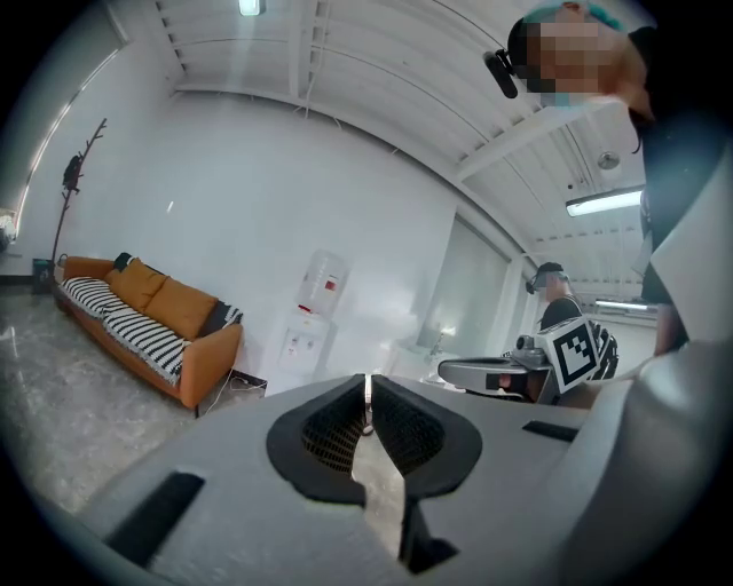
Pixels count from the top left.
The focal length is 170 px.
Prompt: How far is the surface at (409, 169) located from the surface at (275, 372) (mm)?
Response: 2384 millimeters

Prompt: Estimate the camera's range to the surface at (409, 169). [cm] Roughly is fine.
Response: I'd estimate 172 centimeters.

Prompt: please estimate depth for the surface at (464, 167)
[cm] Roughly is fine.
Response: Approximately 155 centimeters.

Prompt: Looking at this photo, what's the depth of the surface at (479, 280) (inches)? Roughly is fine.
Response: Roughly 88 inches.

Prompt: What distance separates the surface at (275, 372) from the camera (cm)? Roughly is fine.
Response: The depth is 109 centimeters.

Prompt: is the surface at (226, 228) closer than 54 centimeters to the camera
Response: no

